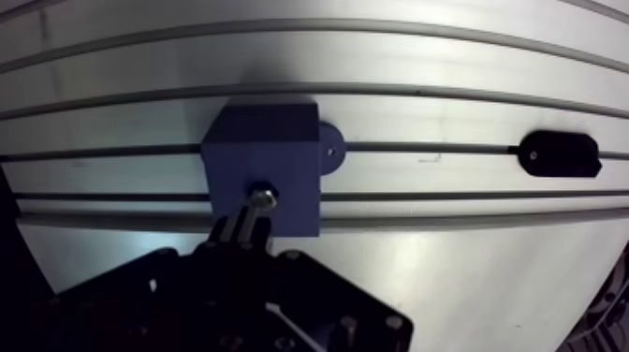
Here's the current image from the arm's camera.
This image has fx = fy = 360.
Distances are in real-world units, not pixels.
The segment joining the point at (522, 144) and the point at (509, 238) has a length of 10.7 cm.
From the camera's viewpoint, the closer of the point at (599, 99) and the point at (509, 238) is the point at (599, 99).
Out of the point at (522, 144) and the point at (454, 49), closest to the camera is the point at (454, 49).
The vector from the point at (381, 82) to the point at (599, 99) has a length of 23.0 cm.
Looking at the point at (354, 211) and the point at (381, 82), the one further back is the point at (354, 211).
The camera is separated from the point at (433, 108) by 27.5 cm.
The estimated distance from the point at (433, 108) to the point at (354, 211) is 11.8 cm.
